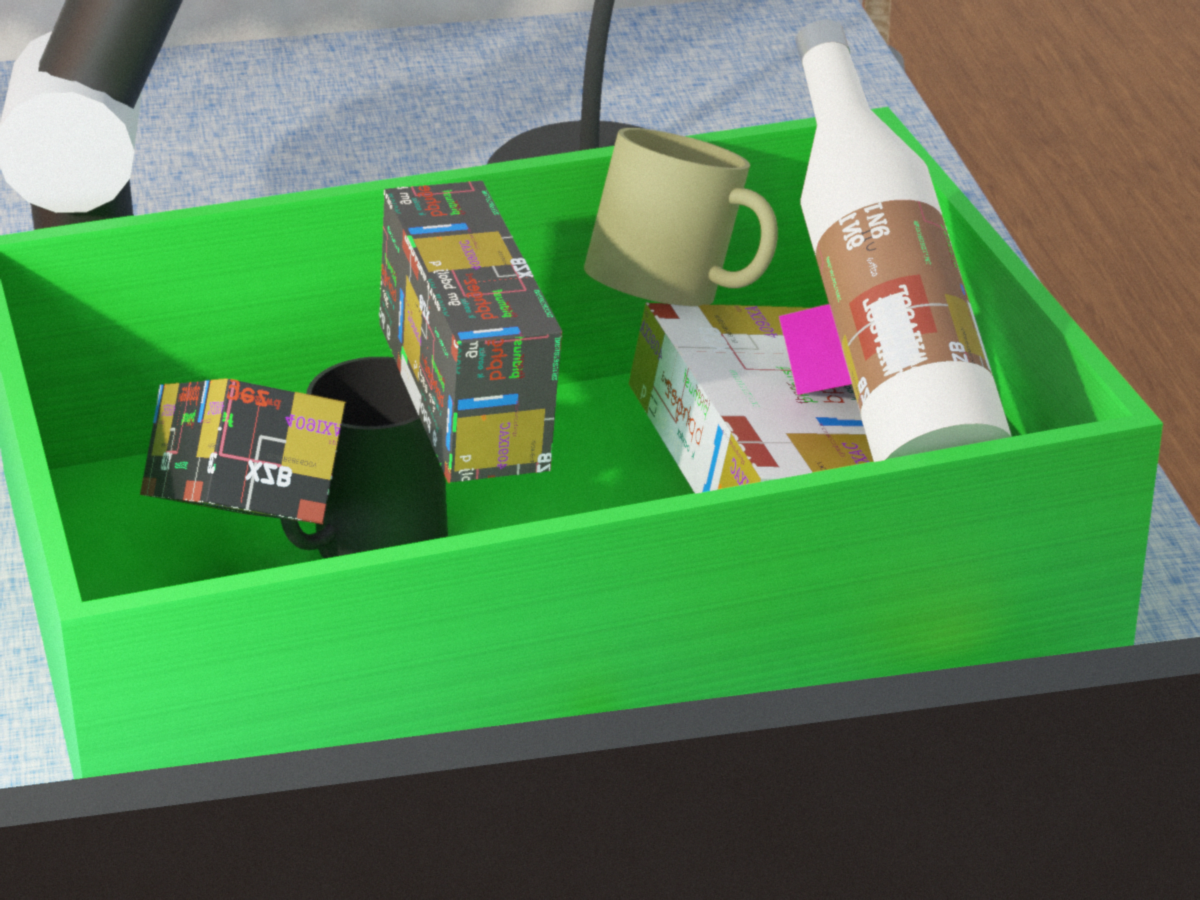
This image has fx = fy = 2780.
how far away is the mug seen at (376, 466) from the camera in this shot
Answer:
164 cm.
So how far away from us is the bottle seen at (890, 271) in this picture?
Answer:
155 cm.
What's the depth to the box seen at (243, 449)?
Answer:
150 cm.
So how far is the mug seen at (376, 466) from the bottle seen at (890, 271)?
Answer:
33 cm.
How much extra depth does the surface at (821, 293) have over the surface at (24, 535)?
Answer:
26 cm.
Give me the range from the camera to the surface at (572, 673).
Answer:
149 cm.
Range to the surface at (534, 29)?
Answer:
233 cm.
